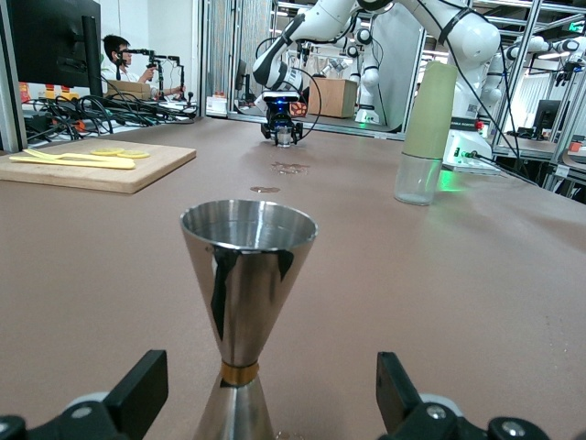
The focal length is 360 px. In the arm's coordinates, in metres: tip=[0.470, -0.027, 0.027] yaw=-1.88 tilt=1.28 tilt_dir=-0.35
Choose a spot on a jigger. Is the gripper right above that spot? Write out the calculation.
Jigger: at (239, 263)
Spot straight below the gripper: (274, 358)
Offset right in the picture: about -0.013 m
Offset up in the picture: about -0.032 m, after correcting for the viewing angle (in raw pixels, the point is above the landing spot)
Picture right, in the arm's axes = (cos(yaw), sin(yaw)) = (cos(-1.88), sin(-1.88)) = (-0.304, -0.953)
Picture up, in the arm's axes = (-sin(yaw), cos(yaw)) = (0.953, -0.304)
Move = offset right * picture right + offset up * picture up = -0.013 * (-0.304, -0.953) + (-0.032) * (0.953, -0.304) = (-0.027, 0.022) m
New position = tip + move = (0.470, -0.027) + (-0.027, 0.022) = (0.443, -0.005) m
Length of the move = sqrt((-0.027)^2 + 0.022^2) = 0.035 m
Lined up (within 0.02 m)? 0.035 >= 0.02, so no
